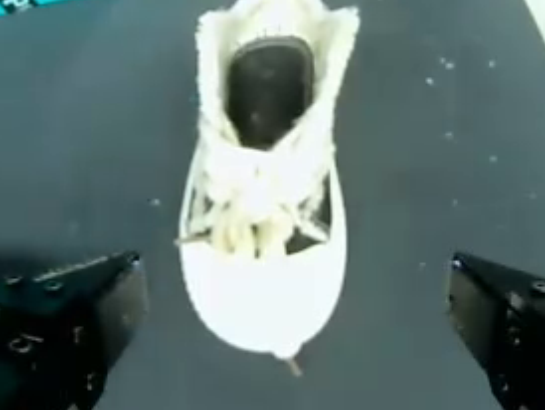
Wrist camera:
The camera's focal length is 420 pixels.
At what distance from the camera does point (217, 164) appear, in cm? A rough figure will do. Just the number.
21
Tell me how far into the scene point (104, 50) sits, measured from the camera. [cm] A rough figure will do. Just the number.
36
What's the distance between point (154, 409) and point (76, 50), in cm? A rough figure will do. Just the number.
32
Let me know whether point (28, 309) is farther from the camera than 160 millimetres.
no
